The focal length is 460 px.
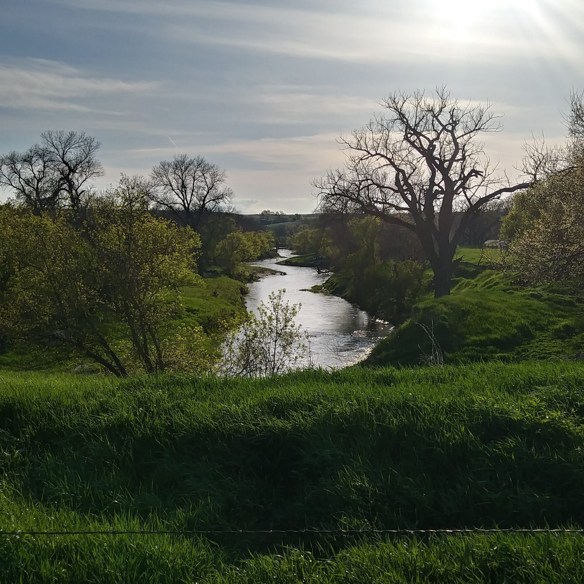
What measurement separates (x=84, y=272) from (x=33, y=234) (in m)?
2.47

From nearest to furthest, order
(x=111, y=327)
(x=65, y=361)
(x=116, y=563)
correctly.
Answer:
(x=116, y=563)
(x=111, y=327)
(x=65, y=361)

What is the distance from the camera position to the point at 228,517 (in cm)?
460

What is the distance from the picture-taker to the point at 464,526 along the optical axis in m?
4.32

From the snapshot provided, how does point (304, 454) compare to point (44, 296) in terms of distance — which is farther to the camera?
point (44, 296)

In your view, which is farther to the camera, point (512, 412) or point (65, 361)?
point (65, 361)

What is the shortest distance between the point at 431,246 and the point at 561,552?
941 inches

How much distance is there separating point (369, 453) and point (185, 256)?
14.7 metres

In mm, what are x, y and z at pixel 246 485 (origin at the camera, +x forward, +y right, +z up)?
(5004, -500, -2114)

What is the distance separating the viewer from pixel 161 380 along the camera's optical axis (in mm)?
7719

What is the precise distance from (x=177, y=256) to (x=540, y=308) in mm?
17458

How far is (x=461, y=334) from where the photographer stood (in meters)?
19.6

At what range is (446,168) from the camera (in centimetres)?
2520

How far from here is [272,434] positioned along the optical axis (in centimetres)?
560

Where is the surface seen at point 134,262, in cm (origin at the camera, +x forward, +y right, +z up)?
(1583, -544, 100)

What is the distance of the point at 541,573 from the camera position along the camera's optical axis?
3.38 meters

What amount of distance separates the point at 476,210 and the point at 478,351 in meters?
10.5

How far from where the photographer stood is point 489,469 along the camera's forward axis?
4.81 meters

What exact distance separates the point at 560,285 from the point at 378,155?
37.4 ft

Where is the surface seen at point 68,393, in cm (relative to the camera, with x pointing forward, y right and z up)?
(700, -341, -155)

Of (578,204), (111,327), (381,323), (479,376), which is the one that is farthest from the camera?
(381,323)

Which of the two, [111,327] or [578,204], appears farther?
[111,327]

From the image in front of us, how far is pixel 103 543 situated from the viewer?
12.5 feet
